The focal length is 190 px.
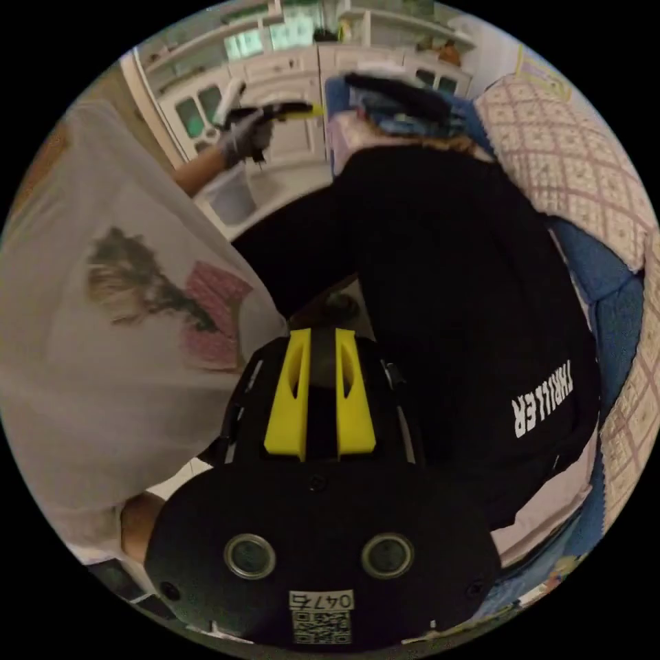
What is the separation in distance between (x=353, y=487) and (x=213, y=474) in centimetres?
4.2

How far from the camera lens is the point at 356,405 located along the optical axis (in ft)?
0.25

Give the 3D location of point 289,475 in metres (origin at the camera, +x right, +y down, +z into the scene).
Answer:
(-0.011, 0.040, 0.046)

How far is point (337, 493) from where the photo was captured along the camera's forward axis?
0.04m

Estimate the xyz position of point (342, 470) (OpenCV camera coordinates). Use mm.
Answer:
(4, 39, 47)

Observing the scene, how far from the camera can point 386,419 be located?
0.226 feet

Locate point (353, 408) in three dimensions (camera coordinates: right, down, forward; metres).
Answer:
(0.010, 0.029, 0.074)

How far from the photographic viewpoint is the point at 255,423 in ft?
0.22

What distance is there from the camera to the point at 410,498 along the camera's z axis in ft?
0.13

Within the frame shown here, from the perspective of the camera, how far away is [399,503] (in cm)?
3.8

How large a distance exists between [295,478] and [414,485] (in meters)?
0.03

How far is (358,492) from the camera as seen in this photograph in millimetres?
42

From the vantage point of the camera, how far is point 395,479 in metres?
0.04

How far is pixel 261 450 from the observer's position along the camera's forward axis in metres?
0.06

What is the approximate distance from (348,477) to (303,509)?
0.050 feet

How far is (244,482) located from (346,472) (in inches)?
1.16
